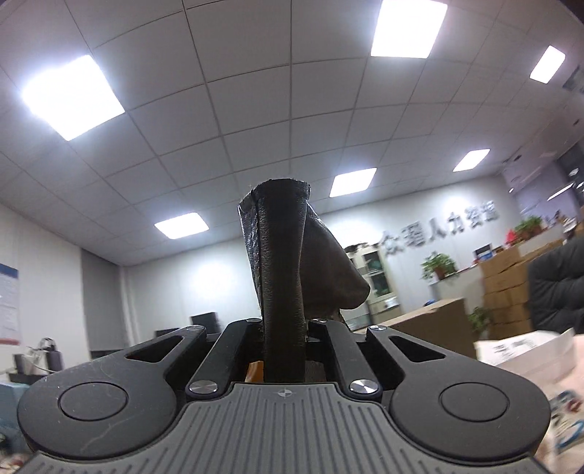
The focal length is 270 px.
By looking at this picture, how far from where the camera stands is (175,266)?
4.12 m

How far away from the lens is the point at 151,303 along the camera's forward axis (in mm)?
3912

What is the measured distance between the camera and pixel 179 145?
206.3 centimetres

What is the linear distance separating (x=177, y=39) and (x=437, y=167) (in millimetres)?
3765

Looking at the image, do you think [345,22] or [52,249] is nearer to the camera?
[345,22]

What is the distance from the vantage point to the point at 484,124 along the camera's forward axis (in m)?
2.59

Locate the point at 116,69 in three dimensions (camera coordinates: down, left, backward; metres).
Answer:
(-1.073, 1.030, -1.179)

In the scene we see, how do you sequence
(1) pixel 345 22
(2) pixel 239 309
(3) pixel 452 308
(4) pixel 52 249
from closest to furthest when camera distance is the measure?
(3) pixel 452 308 → (1) pixel 345 22 → (4) pixel 52 249 → (2) pixel 239 309

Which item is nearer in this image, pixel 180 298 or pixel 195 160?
pixel 195 160

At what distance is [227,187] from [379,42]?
6.829 ft

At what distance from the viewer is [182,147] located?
2103mm

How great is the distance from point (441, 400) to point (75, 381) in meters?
0.09

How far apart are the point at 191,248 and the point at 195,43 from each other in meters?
3.36

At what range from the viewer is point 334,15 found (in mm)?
1230

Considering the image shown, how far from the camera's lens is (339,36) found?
1.40 m

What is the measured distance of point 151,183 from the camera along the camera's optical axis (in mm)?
2407

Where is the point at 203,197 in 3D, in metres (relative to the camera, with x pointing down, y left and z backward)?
(-0.519, 0.904, -2.924)

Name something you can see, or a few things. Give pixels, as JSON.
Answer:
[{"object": "black sofa", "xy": [558, 288]}, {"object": "white box", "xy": [526, 346]}]
